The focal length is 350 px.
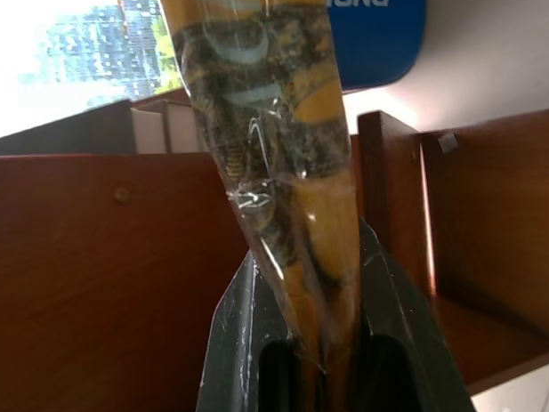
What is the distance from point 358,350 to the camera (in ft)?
0.208

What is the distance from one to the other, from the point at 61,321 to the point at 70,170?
0.231ft

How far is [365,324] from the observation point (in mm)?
63

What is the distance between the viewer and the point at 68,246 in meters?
0.162

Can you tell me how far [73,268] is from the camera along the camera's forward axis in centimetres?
16.4

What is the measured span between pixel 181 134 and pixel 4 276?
5.38 inches

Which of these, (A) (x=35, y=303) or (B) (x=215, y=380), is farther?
(A) (x=35, y=303)

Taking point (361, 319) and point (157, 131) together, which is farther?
point (157, 131)

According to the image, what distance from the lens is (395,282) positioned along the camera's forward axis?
0.230 feet

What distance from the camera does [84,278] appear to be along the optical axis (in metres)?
0.168

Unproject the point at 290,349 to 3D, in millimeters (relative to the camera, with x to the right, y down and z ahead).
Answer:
(3, 25, 61)

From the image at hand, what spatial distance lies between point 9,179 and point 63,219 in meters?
0.027

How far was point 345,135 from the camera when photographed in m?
0.066

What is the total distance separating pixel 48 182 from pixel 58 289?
49mm

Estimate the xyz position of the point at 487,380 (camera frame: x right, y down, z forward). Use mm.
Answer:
(131, 108, 212)

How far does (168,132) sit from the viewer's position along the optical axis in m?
0.234

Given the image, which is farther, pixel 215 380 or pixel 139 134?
pixel 139 134

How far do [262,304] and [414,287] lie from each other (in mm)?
30

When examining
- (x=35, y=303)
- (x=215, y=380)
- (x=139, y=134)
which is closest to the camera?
(x=215, y=380)

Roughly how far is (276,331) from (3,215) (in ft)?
0.455

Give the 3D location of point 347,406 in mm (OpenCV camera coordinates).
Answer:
(14, 38, 66)

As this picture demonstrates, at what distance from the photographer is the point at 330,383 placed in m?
0.063

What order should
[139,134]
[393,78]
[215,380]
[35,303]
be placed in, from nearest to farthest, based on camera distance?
[215,380] < [35,303] < [139,134] < [393,78]
